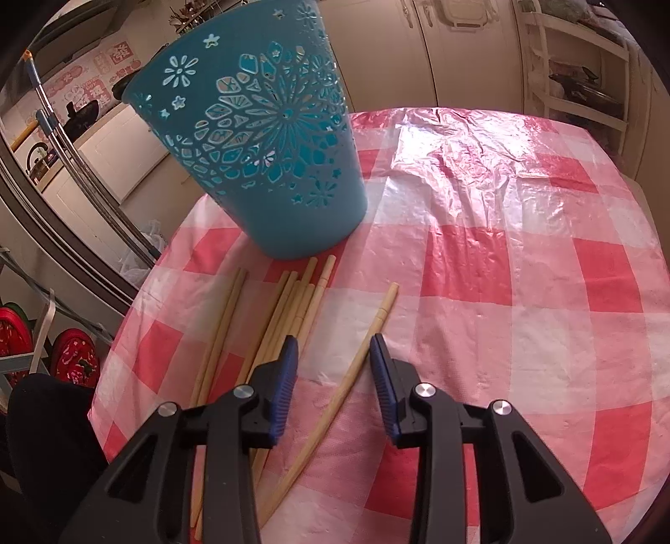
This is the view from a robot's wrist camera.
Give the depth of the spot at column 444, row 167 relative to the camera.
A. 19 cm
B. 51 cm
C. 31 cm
A
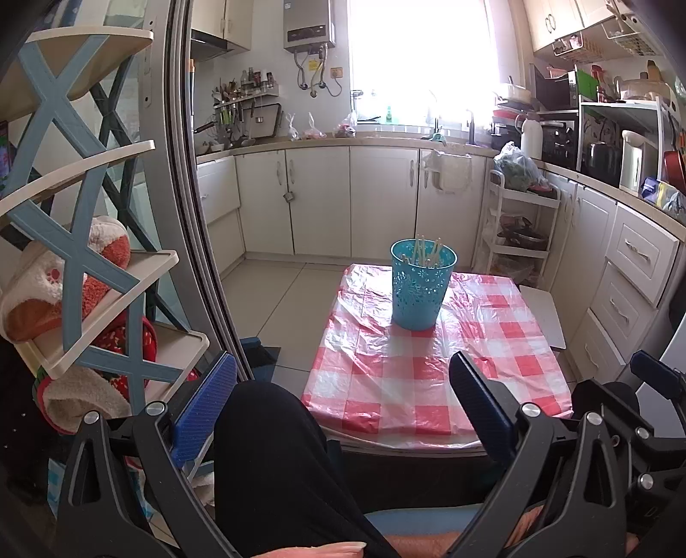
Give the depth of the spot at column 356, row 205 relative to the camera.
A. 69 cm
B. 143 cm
B
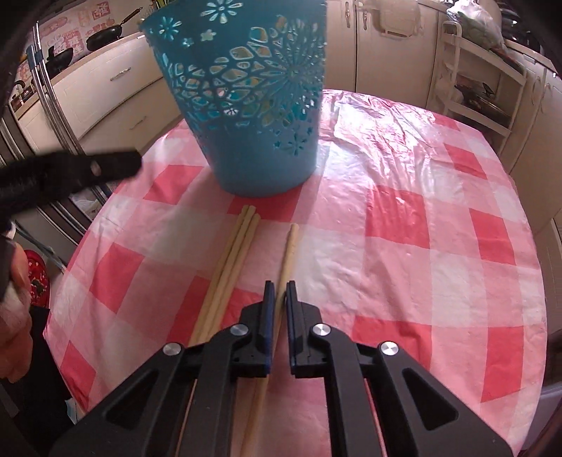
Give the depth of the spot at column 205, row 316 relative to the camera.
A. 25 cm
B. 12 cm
B
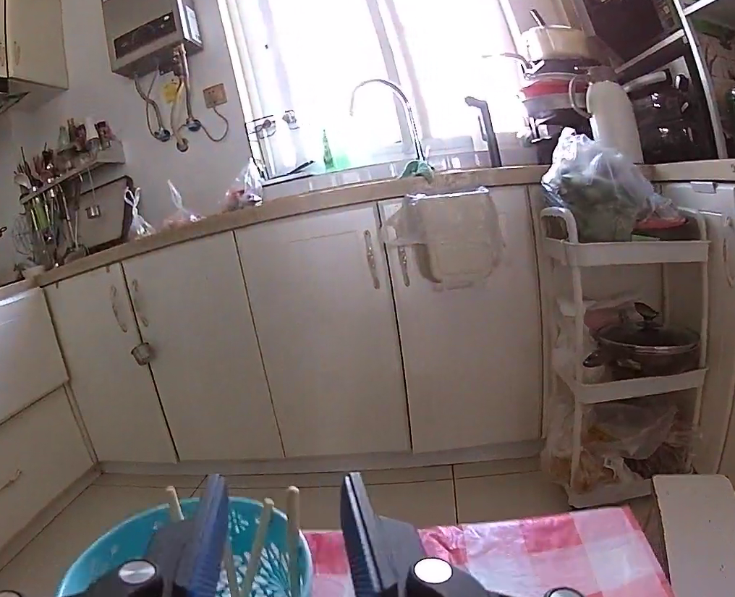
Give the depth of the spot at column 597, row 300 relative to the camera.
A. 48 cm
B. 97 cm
B
